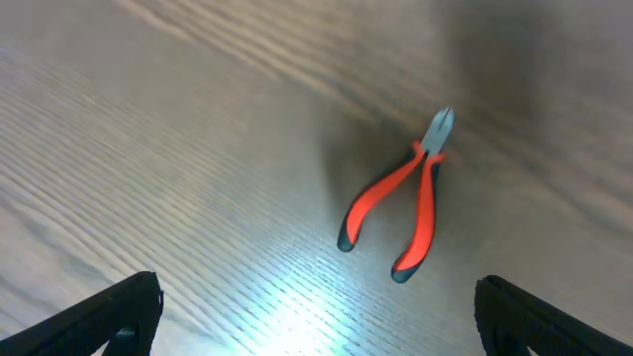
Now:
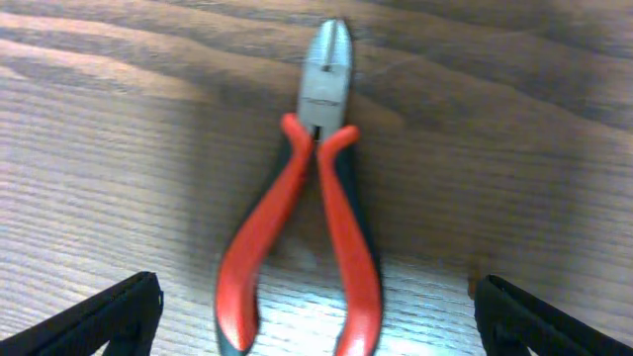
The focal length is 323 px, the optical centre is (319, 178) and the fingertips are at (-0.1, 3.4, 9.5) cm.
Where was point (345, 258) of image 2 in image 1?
[422, 216]
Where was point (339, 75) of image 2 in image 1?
[445, 132]
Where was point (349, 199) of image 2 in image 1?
[432, 188]
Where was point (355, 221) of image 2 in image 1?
[432, 198]
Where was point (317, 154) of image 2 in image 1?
[424, 162]
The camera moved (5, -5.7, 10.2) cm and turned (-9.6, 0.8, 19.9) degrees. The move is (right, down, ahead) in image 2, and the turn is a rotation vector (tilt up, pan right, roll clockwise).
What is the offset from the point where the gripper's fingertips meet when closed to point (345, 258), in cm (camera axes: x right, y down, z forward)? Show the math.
Match in image 1: (422, 216)
Lens distortion: small
Corrected for the turn = (422, 216) rotated by (9.6, -0.8, -19.9) degrees = (415, 126)
Parallax in y = 126 - 258 = -132 px
Pixels from centre = 126 - 178 = -52 px
Depth = (focal length * move down - pixels from centre * move ahead) / parallax = (323 * (-5.7) - (-52) * 10.2) / (-132) = (-1841.1 - (-530.4)) / (-132) = -1310.7 / (-132) = 9.9 cm
Right of the camera = (x - centre x) * depth / focal length = (345 - 319) * 9.9 / 323 = 0.8 cm
Down from the camera = (y - centre y) * depth / focal length = (258 - 178) * 9.9 / 323 = 2.5 cm
Offset = (right, down, depth) - fingertips = (0.8, 2.5, 9.9) - (-0.1, 3.4, 9.5) = (0.9, -0.9, 0.4) cm
Would closing now pinch that exact spot? maybe
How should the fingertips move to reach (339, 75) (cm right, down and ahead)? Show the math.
Match in image 1: (445, 132)
Lens distortion: small
Corrected for the turn = (445, 132) rotated by (9.6, -0.8, -19.9) degrees = (412, 34)
Parallax in x = 412 - 339 = 73 px
Pixels from centre = 412 - 319 = 93 px
Depth = (focal length * move right - pixels from centre * move ahead) / parallax = (323 * 5 - 93 * 10.2) / 73 = (1615 - 948.6) / 73 = 666.4 / 73 = 9.1 cm
Right of the camera = (x - centre x) * depth / focal length = (339 - 319) * 9.1 / 323 = 0.6 cm
Down from the camera = (y - centre y) * depth / focal length = (75 - 178) * 9.1 / 323 = -2.9 cm
Offset = (right, down, depth) - fingertips = (0.6, -2.9, 9.1) - (-0.1, 3.4, 9.5) = (0.7, -6.3, -0.4) cm
Would closing now pinch that exact spot? no
